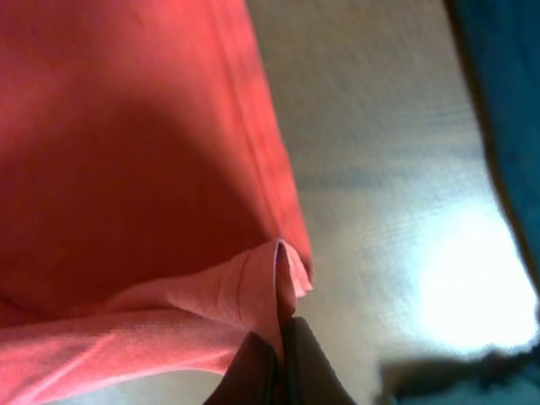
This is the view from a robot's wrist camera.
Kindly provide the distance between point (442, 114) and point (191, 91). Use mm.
113 mm
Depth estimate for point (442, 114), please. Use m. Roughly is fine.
0.16 m
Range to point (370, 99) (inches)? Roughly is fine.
6 in
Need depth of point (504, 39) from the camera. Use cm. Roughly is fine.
14 cm
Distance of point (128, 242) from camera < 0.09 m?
No
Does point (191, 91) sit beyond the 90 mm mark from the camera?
Yes
